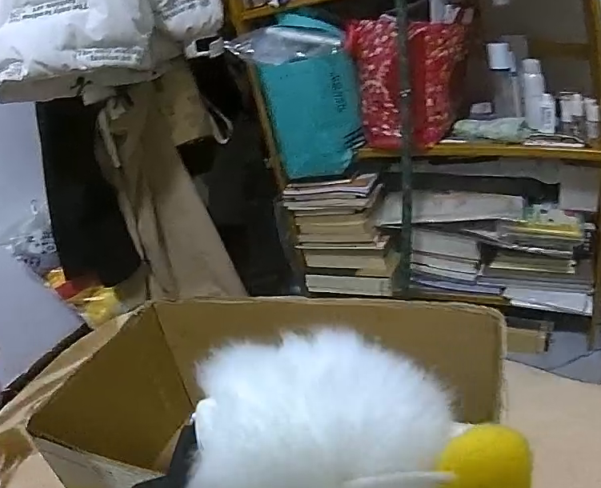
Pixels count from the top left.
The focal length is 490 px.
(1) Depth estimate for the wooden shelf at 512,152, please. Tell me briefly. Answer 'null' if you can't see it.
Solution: The camera is 82.8 cm from the wooden shelf at 512,152.
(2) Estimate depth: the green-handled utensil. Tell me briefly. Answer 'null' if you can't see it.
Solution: null
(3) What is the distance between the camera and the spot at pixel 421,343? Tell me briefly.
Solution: Approximately 28.5 cm.
